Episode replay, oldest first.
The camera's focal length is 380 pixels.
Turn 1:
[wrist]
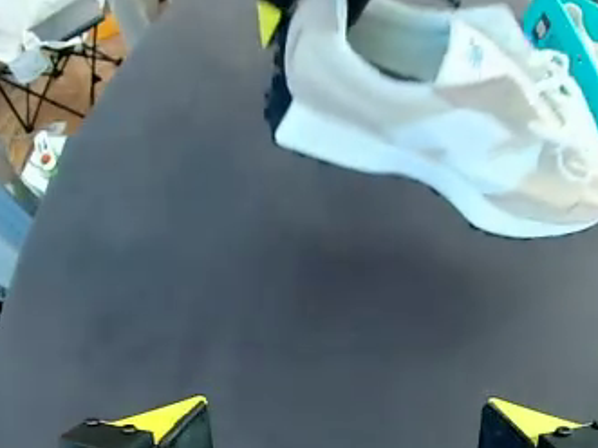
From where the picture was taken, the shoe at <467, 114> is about 7.4 inches away.
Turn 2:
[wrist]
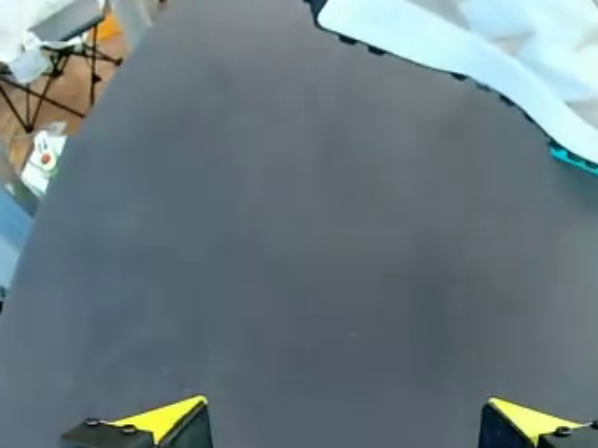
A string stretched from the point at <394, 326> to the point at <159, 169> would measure 12.0 inches.
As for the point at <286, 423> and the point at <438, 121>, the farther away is the point at <438, 121>.
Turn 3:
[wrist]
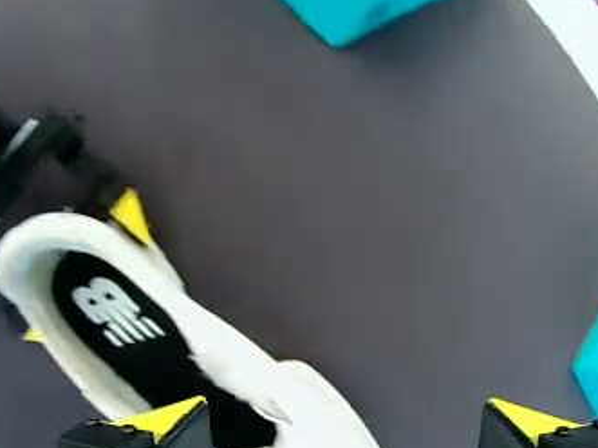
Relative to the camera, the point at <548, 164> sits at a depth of 13.9 inches.
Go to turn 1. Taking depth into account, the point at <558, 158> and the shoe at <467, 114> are 2.8 inches apart.
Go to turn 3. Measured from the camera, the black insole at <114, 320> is 8.5 inches away.
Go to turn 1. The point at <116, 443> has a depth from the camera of 2.6 inches.
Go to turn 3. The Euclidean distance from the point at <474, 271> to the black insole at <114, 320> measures 11.5 inches.
